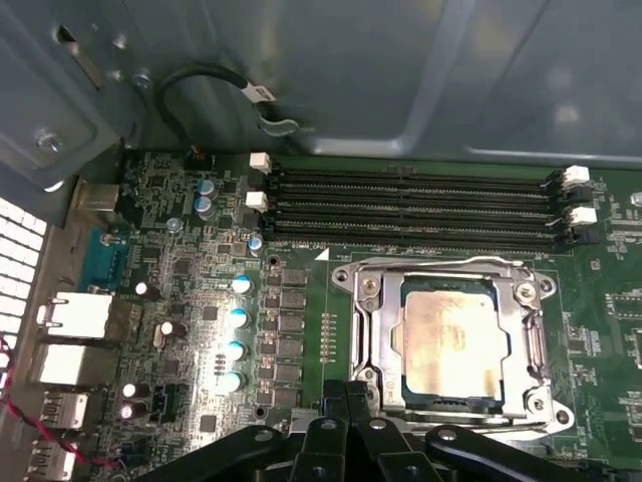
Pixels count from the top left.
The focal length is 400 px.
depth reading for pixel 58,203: 6.3 inches.
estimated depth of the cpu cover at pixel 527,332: 6.7 inches.
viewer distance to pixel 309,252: 7.4 inches.
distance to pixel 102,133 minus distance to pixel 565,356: -1.0 inches.
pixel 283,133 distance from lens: 7.4 inches.
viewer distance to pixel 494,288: 6.9 inches.
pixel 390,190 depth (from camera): 7.7 inches.
